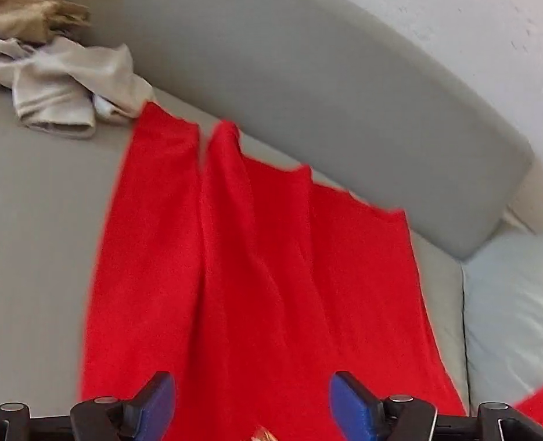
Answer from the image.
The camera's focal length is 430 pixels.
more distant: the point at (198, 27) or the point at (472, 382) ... The point at (198, 27)
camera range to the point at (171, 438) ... 25 cm
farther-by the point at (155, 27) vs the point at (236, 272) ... 22 cm
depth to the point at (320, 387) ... 36 cm
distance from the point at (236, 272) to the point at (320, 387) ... 14 cm
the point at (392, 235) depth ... 63 cm
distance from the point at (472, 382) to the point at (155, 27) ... 72 cm
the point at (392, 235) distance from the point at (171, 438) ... 47 cm
